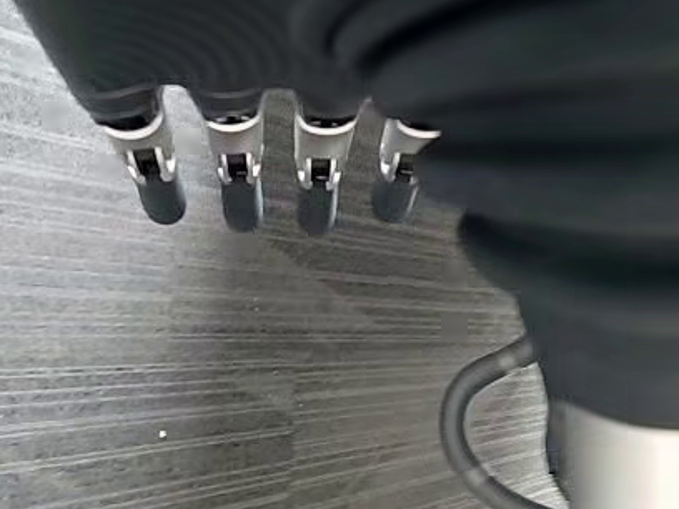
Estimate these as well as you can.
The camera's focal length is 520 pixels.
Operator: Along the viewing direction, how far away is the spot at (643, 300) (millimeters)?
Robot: 64 millimetres.
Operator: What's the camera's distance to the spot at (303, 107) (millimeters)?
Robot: 141 millimetres.
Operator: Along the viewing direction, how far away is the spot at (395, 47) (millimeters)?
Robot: 67 millimetres.
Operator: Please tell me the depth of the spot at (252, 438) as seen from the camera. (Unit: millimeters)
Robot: 783 millimetres.
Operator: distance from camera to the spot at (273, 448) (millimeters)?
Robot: 808 millimetres.
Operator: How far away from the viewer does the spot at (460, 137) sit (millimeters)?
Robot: 71 millimetres.
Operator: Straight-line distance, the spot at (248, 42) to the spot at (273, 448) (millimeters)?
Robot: 811 millimetres.
